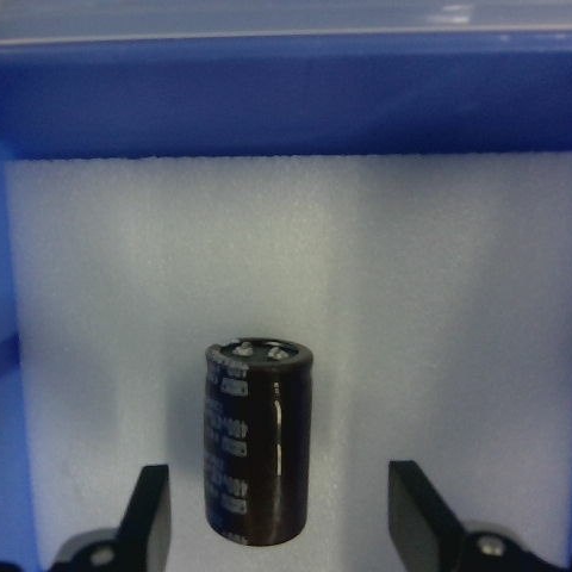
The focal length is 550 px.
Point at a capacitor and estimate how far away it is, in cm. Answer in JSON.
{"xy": [259, 390], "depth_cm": 15.2}
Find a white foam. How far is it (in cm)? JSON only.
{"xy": [428, 274], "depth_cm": 18.4}
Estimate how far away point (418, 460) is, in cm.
19.1
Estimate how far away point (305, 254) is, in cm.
18.4
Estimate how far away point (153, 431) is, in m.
0.194
